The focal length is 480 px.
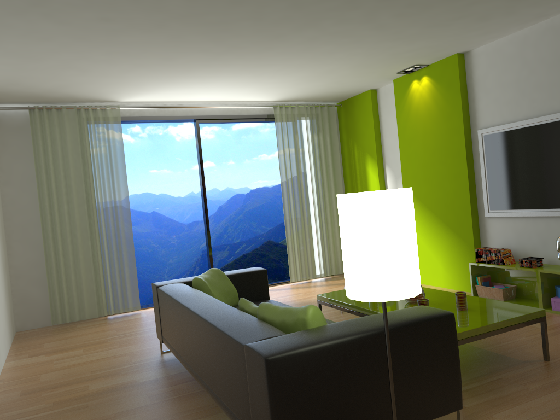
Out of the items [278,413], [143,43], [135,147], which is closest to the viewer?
[278,413]

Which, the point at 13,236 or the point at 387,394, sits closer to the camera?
the point at 387,394

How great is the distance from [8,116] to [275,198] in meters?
8.02

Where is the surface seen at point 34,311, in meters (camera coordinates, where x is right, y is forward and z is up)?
(-2.90, 5.72, -1.20)

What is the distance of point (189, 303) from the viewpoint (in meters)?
3.19

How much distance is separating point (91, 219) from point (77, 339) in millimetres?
1522

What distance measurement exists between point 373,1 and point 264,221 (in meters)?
9.69

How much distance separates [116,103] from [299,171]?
105 inches

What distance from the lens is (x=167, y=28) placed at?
374cm

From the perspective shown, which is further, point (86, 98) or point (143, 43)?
point (86, 98)

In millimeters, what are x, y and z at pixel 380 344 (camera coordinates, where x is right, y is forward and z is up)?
(448, 2152, -596)

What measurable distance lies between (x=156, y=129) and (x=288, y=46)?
8.69 m

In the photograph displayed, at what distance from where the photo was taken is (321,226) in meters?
7.21

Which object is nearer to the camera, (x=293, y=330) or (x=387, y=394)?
(x=387, y=394)

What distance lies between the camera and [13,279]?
5.64 m

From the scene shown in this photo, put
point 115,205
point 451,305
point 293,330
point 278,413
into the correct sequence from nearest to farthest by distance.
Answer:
1. point 278,413
2. point 293,330
3. point 451,305
4. point 115,205

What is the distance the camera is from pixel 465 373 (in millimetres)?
3152

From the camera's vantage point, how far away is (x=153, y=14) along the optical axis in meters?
3.44

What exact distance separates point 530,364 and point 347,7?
2.83 metres

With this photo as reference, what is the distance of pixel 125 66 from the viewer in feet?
15.1

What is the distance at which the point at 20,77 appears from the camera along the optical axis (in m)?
4.63

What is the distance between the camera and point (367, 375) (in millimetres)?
2112

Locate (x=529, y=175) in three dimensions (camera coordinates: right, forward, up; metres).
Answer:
(2.41, 4.69, 0.34)
